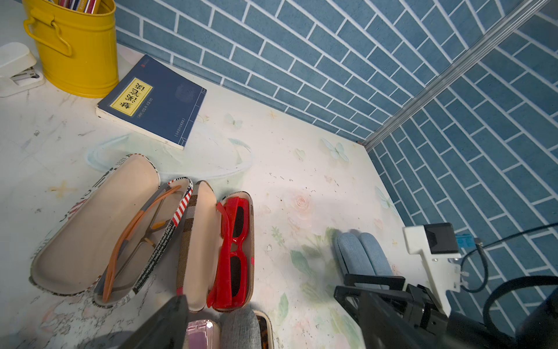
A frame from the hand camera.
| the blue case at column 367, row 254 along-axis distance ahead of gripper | 25.4 cm |
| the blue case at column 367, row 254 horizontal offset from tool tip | right 20.6 cm |
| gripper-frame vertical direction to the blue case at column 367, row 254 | down |
